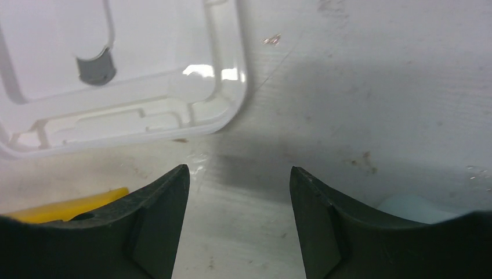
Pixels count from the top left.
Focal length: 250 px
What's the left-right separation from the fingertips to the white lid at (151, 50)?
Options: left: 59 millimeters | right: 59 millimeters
left: 59 millimeters

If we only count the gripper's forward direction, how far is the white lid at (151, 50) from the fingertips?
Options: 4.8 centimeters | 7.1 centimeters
7.1 centimeters

